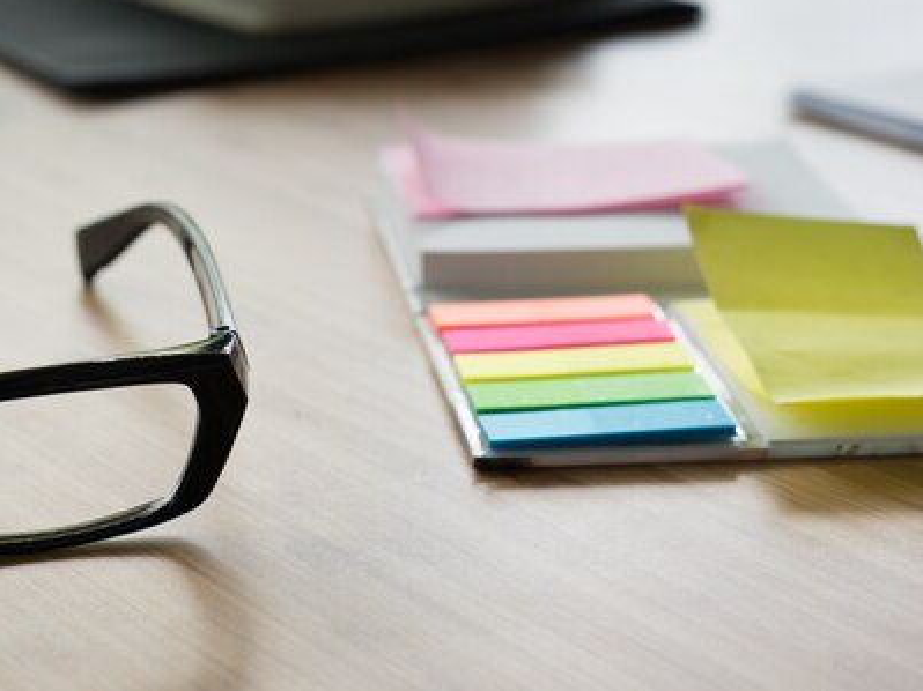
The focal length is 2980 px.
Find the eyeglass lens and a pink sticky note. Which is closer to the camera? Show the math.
Eyeglass lens: at (35, 461), depth ≈ 52.7 cm
Pink sticky note: at (563, 174), depth ≈ 63.7 cm
Depths: 52.7 < 63.7
Closer: eyeglass lens
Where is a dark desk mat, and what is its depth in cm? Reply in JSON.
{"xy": [137, 31], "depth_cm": 79.4}
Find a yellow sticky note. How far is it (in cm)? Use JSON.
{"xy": [838, 310], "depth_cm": 56.1}
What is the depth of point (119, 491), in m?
0.518
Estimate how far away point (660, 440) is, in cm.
52.8
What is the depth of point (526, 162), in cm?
64.3
